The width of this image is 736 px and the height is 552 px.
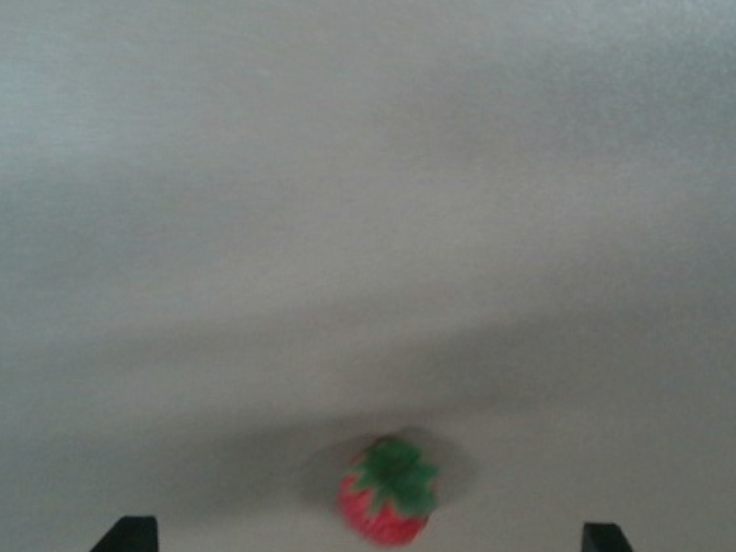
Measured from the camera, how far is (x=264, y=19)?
21.2cm

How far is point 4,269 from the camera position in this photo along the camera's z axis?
0.23 m

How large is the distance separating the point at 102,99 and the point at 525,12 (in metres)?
0.13

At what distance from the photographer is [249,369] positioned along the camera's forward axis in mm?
236

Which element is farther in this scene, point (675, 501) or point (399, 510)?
point (675, 501)

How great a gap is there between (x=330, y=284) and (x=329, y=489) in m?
0.07

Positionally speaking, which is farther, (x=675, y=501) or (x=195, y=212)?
(x=675, y=501)

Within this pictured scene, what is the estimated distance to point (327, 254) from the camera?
227 millimetres

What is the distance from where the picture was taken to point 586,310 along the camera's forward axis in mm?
231

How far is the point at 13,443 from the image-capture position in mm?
243

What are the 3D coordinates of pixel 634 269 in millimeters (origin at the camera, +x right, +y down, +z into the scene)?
(87, -2, 227)

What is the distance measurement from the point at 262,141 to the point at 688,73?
13.1 cm

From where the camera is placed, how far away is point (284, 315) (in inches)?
9.13

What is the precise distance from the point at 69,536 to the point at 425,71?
19.5 cm

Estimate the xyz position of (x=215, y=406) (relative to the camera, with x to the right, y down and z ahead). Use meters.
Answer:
(-0.050, 0.043, 0.239)

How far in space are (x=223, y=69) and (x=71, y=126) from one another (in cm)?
4.9

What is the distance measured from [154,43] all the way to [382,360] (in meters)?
0.12

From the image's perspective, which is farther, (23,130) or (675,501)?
(675,501)

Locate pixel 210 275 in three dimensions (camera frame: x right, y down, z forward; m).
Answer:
(-0.049, 0.000, 0.229)

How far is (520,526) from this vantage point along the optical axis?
24.9cm

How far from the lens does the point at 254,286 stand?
9.04 inches
